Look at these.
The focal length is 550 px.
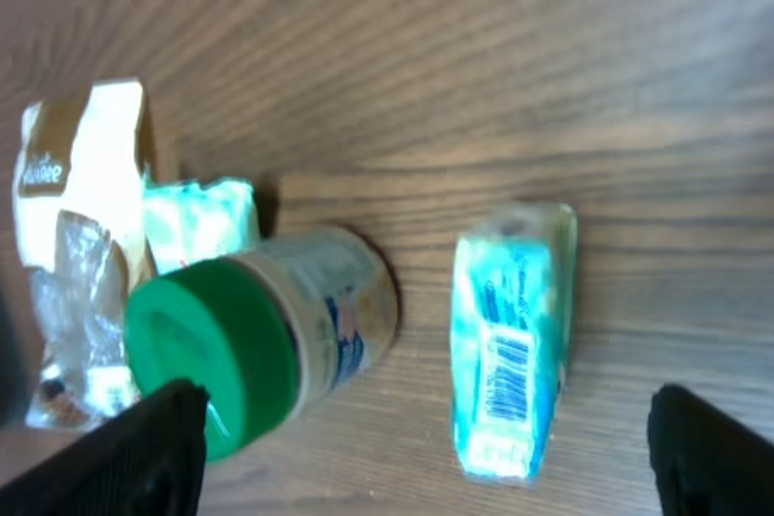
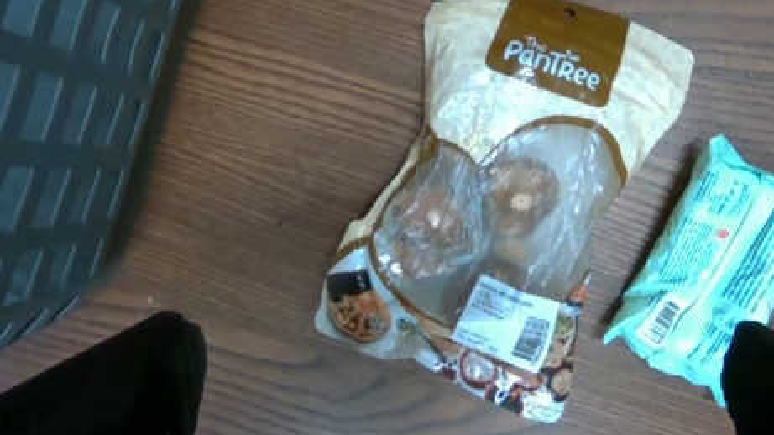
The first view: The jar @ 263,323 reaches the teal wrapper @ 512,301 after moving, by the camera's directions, 8 cm right, 1 cm up and 3 cm back.
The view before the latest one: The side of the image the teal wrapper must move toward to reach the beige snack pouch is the left.
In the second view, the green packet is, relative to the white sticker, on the right.
